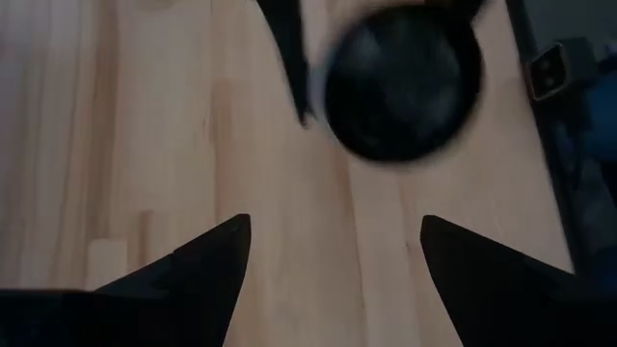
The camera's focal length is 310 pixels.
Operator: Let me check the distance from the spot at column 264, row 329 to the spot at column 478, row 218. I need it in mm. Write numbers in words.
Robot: two hundred thirty-two millimetres
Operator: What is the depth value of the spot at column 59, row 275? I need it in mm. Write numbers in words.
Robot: three hundred twelve millimetres
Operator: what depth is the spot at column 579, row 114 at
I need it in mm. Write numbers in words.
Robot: two hundred eighty-five millimetres
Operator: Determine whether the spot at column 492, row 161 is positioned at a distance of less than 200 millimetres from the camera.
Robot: no
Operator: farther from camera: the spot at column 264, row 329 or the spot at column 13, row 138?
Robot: the spot at column 13, row 138
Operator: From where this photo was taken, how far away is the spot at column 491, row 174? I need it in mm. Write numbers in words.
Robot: three hundred eleven millimetres
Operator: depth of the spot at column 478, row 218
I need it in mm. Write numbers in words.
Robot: three hundred three millimetres
